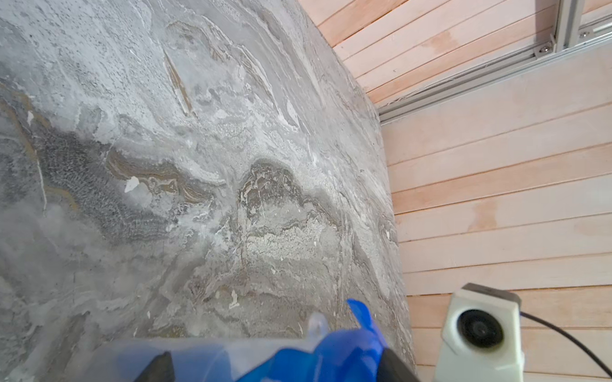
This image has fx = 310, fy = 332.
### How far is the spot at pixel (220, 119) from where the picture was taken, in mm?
274 mm

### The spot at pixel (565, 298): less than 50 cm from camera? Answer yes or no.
no

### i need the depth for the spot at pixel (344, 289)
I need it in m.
0.418 m

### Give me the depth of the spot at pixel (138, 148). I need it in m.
0.197 m

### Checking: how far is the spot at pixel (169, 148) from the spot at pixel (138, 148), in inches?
1.0 in

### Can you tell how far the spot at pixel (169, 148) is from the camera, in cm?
21.9 cm

